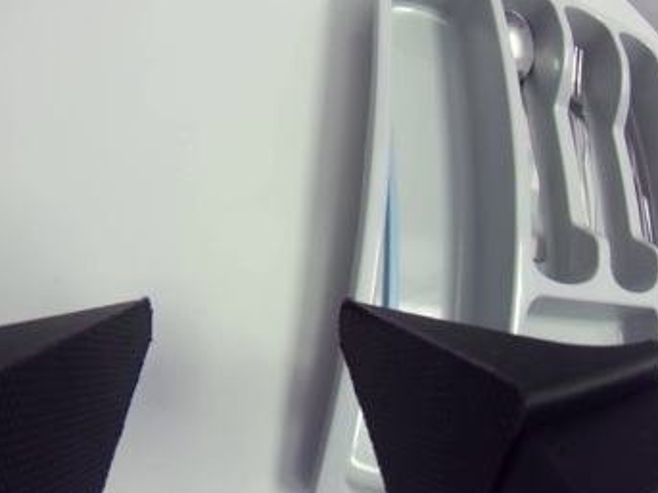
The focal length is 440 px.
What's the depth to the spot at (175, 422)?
203 mm

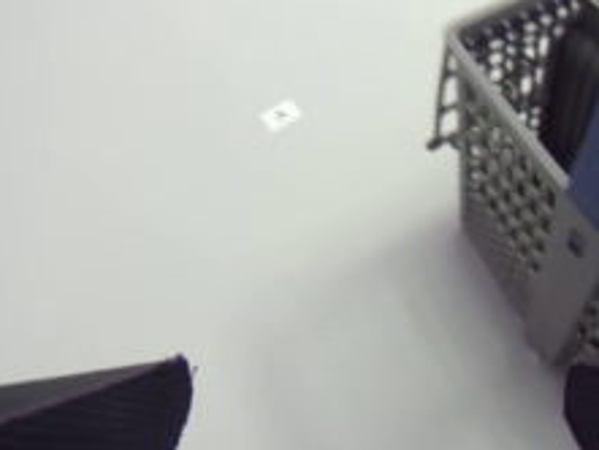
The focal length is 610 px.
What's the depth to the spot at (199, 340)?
274 mm

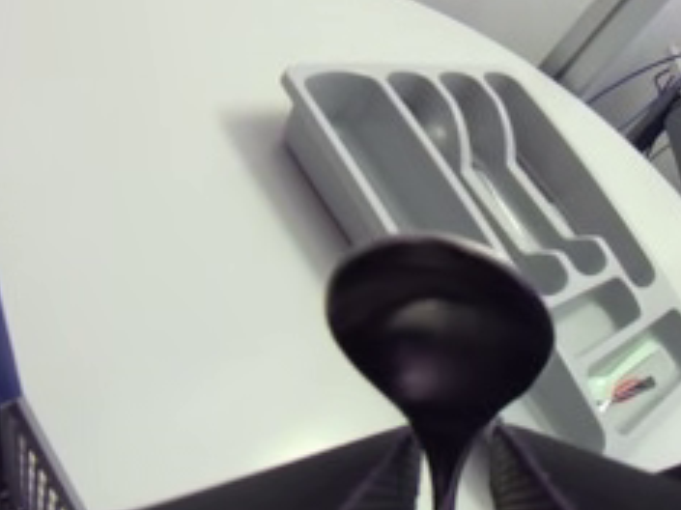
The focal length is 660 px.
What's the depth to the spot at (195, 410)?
344 mm

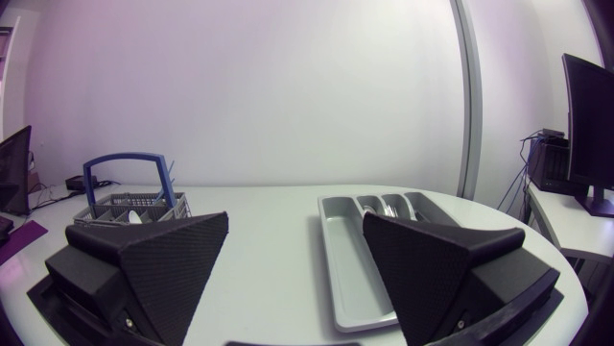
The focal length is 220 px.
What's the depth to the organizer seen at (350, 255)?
373 mm

